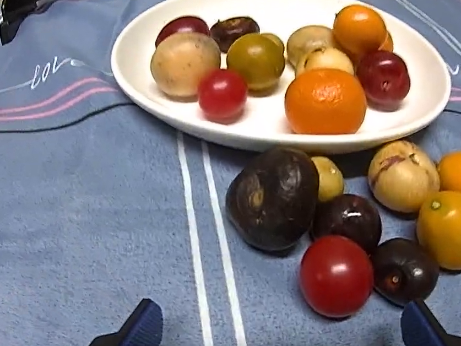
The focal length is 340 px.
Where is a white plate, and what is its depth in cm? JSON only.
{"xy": [281, 7], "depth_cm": 30.2}
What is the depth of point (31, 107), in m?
0.204
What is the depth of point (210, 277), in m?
0.145
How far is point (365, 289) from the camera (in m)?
0.125
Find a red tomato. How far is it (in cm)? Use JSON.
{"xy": [336, 269], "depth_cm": 12.3}
